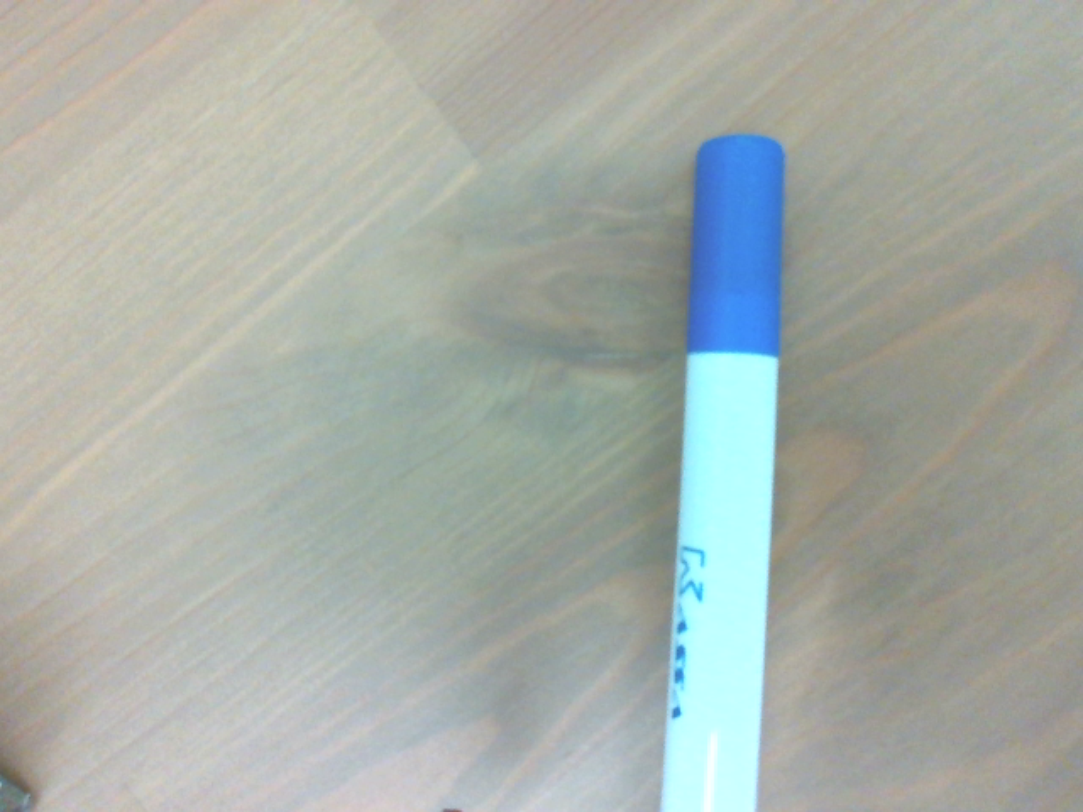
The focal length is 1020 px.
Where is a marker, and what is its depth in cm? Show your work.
Pixel: (731, 388)
Opposite edges: (683, 472), (772, 476)
Size in pixels = sqrt((772 - 683)**2 + (476 - 472)**2) = 89 px
Real size ~ 1.4 cm
Distance = focal length * real size / size in pixels = 1020 * 1.4 / 89 = 16.0 cm
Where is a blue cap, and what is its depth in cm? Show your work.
Pixel: (735, 296)
Opposite edges: (733, 351), (740, 136)
Size in pixels = sqrt((740 - 733)**2 + (351 - 136)**2) = 215 px
Real size ~ 3.7 cm
Distance = focal length * real size / size in pixels = 1020 * 3.7 / 215 = 17.6 cm
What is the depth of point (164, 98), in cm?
18.8
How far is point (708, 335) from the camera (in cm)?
16.8
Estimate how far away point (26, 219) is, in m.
0.188
